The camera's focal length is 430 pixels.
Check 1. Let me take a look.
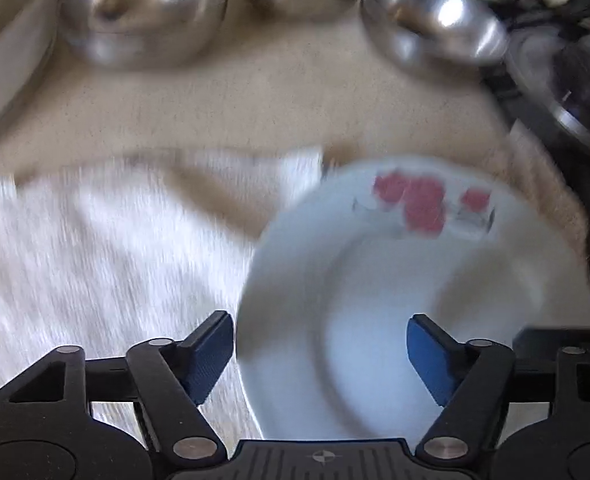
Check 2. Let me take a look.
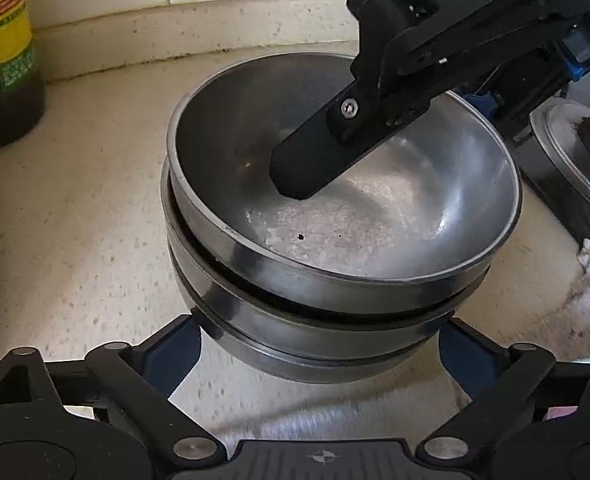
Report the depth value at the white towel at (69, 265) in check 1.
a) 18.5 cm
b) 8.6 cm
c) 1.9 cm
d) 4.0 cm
a) 18.5 cm
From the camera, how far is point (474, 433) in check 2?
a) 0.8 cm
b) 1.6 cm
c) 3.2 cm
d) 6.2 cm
d) 6.2 cm
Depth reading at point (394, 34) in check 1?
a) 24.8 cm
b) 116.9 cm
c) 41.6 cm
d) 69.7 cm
a) 24.8 cm
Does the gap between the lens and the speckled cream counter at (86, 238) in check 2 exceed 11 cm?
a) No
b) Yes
b) Yes
